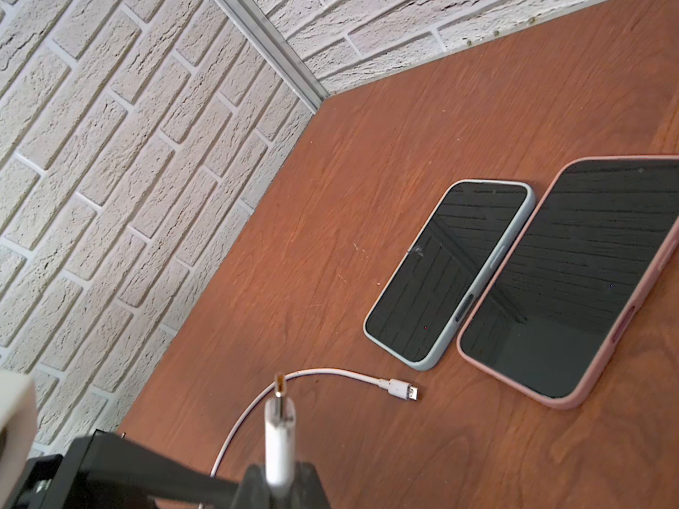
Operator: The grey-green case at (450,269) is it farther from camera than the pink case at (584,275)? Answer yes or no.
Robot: yes
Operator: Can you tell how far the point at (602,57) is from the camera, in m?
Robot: 0.340 metres, roughly.
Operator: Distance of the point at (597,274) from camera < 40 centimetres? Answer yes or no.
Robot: yes
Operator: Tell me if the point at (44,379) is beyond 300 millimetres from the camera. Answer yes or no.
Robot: yes
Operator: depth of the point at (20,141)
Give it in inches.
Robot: I'd say 19.5 inches.
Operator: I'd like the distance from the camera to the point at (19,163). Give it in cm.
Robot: Estimated at 49.9 centimetres.
